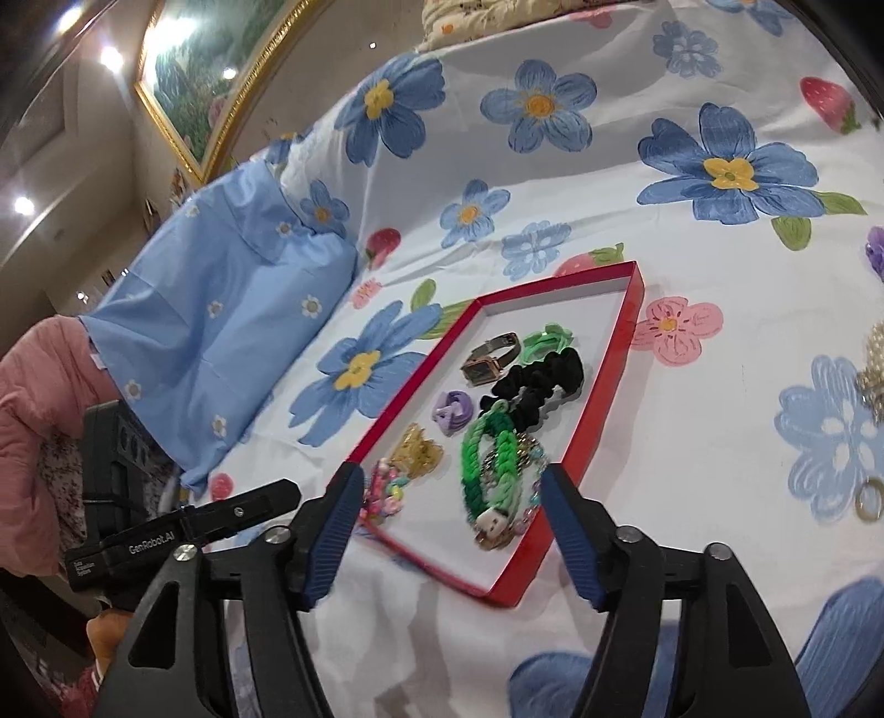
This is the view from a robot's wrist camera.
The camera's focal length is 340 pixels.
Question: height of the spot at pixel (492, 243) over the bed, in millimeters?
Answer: 26 millimetres

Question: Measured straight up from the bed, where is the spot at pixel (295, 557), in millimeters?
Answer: 129 millimetres

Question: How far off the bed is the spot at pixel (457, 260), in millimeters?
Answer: 20 millimetres

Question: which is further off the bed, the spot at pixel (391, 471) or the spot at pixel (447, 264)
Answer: The spot at pixel (447, 264)

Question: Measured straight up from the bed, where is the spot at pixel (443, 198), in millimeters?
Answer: 108 millimetres

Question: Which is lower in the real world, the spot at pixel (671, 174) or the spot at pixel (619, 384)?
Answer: The spot at pixel (619, 384)

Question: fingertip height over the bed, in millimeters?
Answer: 84 millimetres

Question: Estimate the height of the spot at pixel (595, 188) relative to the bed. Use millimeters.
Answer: 43 millimetres

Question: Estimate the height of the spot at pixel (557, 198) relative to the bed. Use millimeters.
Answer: 45 millimetres

